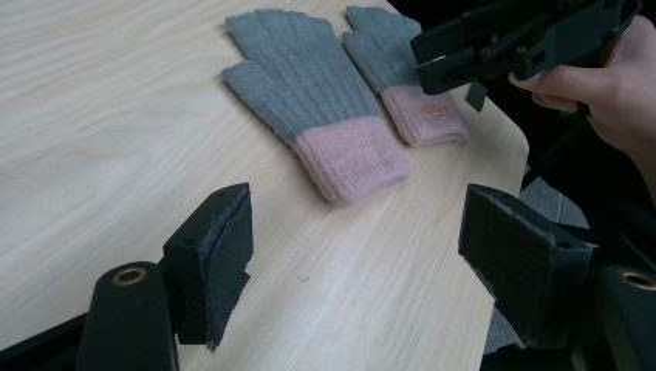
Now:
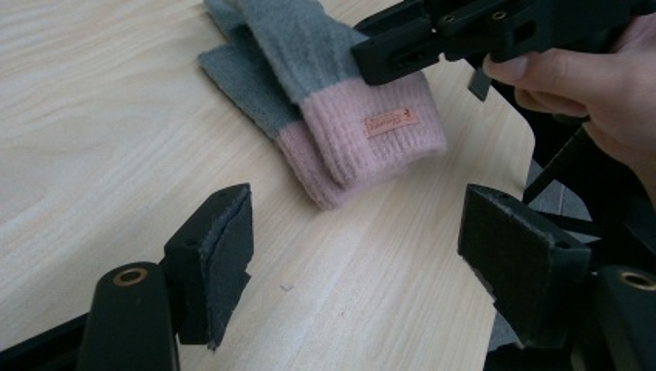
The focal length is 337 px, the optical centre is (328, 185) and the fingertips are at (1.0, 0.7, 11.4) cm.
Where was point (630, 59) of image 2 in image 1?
[616, 71]
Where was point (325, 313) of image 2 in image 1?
[338, 301]
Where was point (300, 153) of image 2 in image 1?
[316, 157]
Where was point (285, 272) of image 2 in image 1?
[302, 265]
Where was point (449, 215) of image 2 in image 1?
[449, 216]
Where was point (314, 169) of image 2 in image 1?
[328, 171]
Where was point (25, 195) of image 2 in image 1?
[79, 193]
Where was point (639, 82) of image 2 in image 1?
[624, 87]
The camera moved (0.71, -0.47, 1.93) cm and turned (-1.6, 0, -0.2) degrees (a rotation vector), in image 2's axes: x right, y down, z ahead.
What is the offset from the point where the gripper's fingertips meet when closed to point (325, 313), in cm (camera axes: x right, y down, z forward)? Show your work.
Match in image 1: (338, 301)
Lens distortion: small
Corrected for the turn = (338, 301) rotated by (1.6, 0, 0.2) degrees = (338, 291)
Shift in y = 291 - 313 = -22 px
Pixels from centre = 291 - 185 = 106 px
Depth = (focal length * move down - pixels from centre * move ahead) / shift = (337 * (-0.47) - 106 * 1.93) / (-22) = (-158.39 - 204.58) / (-22) = -362.97 / (-22) = 16.5 cm
Right of the camera = (x - centre x) * depth / focal length = (325 - 328) * 16.5 / 337 = -0.1 cm
Down from the camera = (y - centre y) * depth / focal length = (313 - 185) * 16.5 / 337 = 6.3 cm
From the fingertips = (right, down, depth) - fingertips = (-0.1, 6.3, 16.5) - (1.0, 0.7, 11.4) = (-1.1, 5.6, 5.1) cm
If I closed now, would that point be between the fingertips? no
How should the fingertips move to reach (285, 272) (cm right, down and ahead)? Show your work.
Match in image 1: (302, 265)
Lens distortion: small
Corrected for the turn = (302, 265) rotated by (1.6, 0, 0.2) degrees = (302, 255)
Shift in x = 302 - 285 = 17 px
Pixels from centre = 302 - 328 = -26 px
Depth = (focal length * move right - pixels from centre * move ahead) / shift = (337 * 0.71 - (-26) * 1.93) / 17 = (239.27 - (-50.18)) / 17 = 289.45 / 17 = 17.0 cm
Right of the camera = (x - centre x) * depth / focal length = (285 - 328) * 17.0 / 337 = -2.2 cm
Down from the camera = (y - centre y) * depth / focal length = (272 - 185) * 17.0 / 337 = 4.4 cm
From the fingertips = (right, down, depth) - fingertips = (-2.2, 4.4, 17.0) - (1.0, 0.7, 11.4) = (-3.2, 3.7, 5.6) cm
If I closed now, would that point be between the fingertips? no
